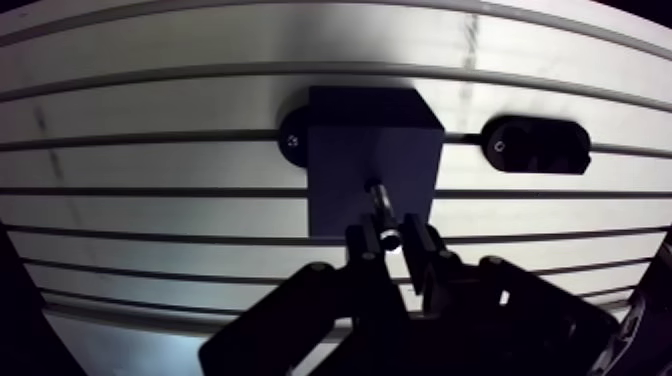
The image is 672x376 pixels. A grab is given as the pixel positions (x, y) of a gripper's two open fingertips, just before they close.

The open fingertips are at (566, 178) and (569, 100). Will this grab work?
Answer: Yes

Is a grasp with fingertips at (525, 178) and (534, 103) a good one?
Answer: Yes

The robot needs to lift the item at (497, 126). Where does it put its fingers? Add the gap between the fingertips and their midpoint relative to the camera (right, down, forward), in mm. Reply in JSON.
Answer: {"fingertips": [[536, 176], [541, 106]], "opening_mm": 63, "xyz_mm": [172, -38, 266]}

